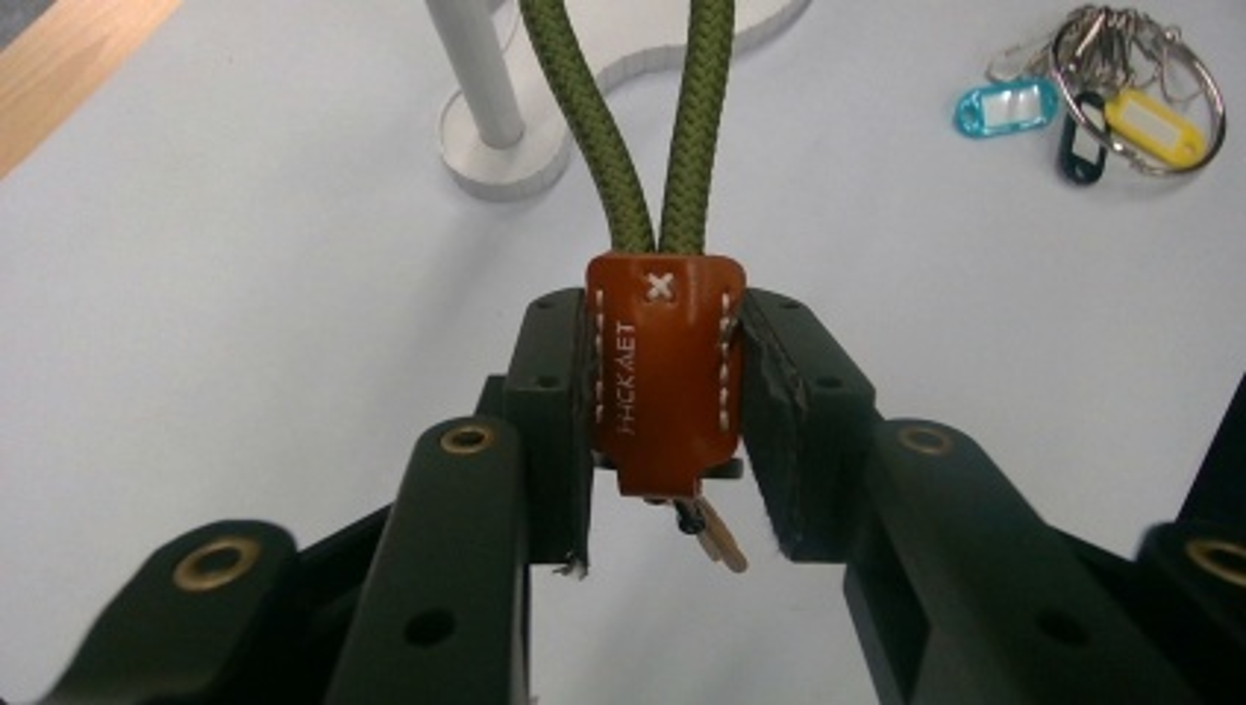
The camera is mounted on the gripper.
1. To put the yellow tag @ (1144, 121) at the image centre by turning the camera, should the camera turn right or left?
right
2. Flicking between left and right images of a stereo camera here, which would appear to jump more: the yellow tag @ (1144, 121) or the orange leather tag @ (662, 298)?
the orange leather tag
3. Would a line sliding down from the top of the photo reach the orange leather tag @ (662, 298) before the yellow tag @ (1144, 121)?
no
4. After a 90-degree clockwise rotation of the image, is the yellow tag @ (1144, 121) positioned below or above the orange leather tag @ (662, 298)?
below
